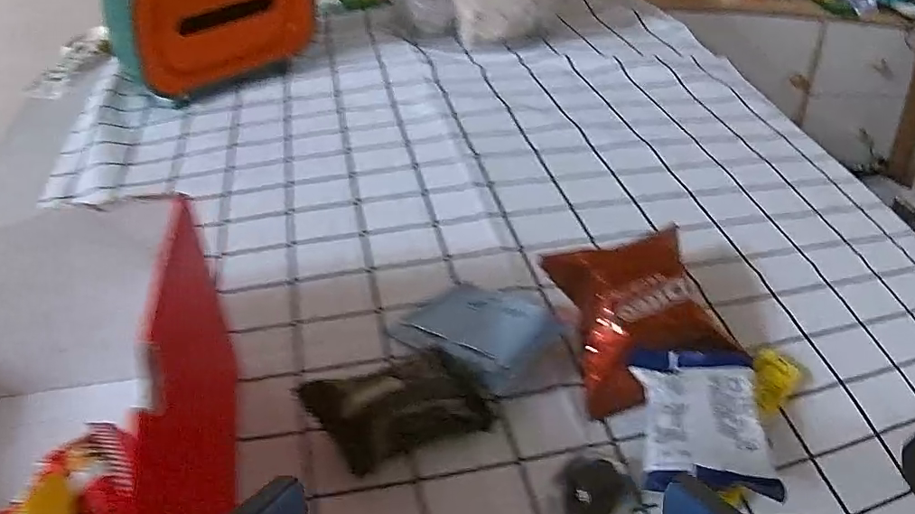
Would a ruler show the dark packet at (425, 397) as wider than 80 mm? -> no
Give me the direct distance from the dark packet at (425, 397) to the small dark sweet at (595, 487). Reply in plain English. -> The actual distance between the dark packet at (425, 397) and the small dark sweet at (595, 487) is close to 84 mm.
